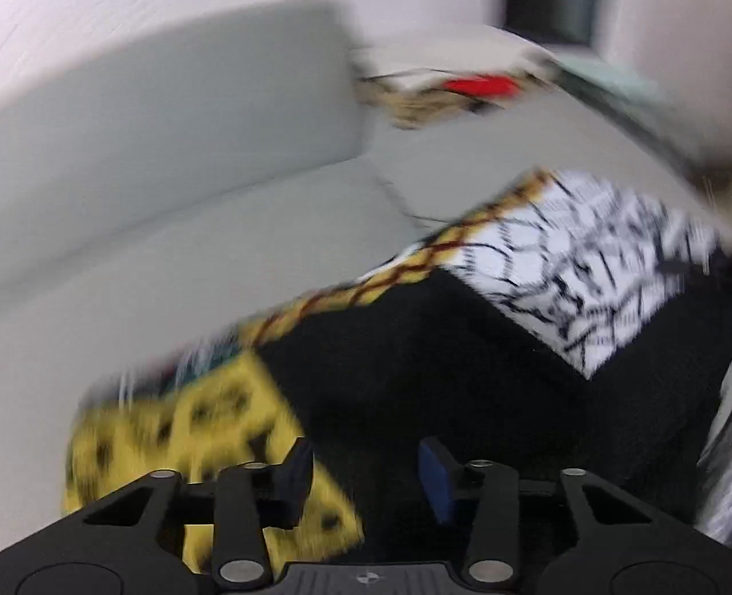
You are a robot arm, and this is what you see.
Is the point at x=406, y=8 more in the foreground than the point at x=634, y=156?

no

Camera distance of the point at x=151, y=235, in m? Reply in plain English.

Roughly 0.499 m.

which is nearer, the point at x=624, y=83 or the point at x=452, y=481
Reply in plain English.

That's the point at x=452, y=481.

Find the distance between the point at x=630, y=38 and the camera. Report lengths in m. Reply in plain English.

0.836 m, roughly.

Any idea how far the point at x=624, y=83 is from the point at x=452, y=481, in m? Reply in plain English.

roughly 1.035 m

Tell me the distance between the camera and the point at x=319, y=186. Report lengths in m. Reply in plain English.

Somewhere near 0.549 m.

